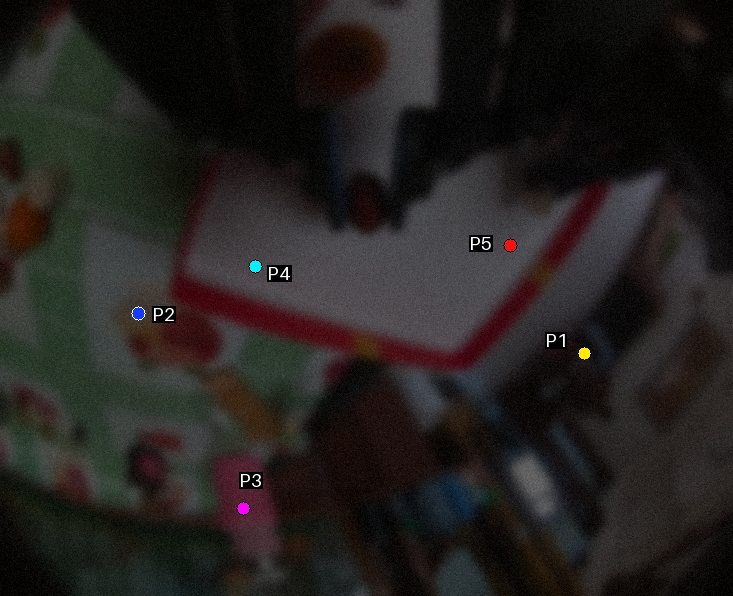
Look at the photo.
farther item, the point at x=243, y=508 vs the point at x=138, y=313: point at x=243, y=508
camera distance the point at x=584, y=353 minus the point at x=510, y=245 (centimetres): 217.9
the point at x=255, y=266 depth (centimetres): 15.5
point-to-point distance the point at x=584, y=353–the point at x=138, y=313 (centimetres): 344.0
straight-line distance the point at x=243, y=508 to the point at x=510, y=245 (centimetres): 41.0
